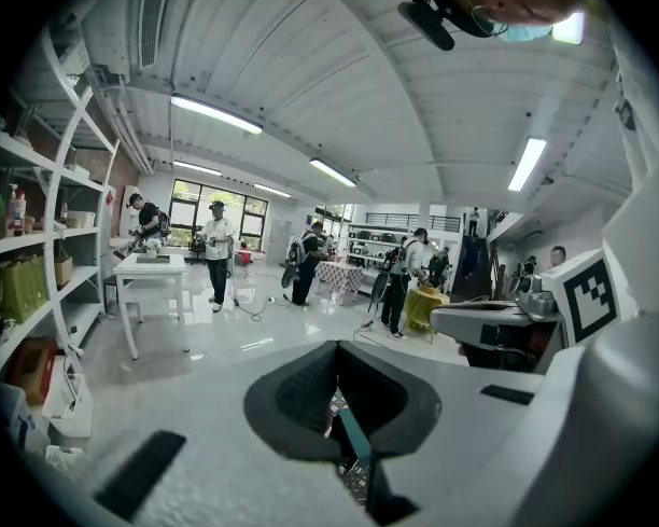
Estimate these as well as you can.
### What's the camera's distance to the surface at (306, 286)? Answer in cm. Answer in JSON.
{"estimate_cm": 274.8}

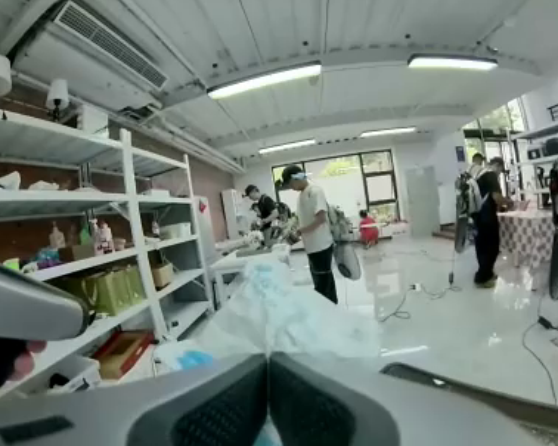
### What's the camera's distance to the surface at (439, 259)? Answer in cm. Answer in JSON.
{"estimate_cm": 321.6}

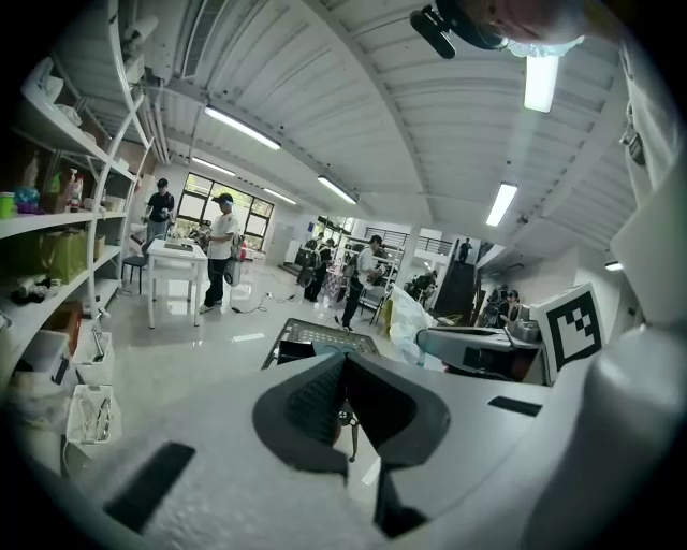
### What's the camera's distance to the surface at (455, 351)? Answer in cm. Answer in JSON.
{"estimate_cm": 13.1}

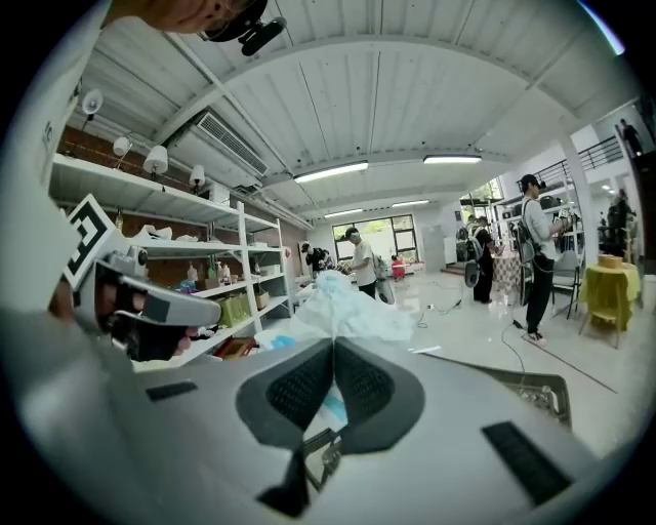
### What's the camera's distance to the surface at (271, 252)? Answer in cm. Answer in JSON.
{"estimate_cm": 271.3}

